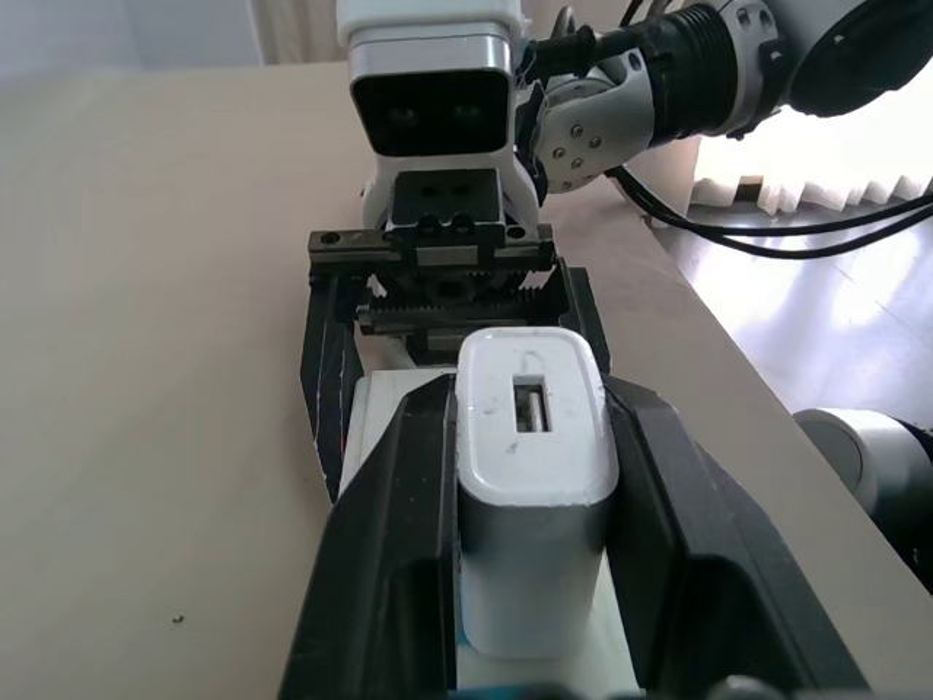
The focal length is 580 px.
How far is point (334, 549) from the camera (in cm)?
6.3
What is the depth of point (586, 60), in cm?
17.4
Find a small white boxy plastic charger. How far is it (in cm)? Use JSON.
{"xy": [535, 448], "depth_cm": 8.1}
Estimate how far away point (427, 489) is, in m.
0.068
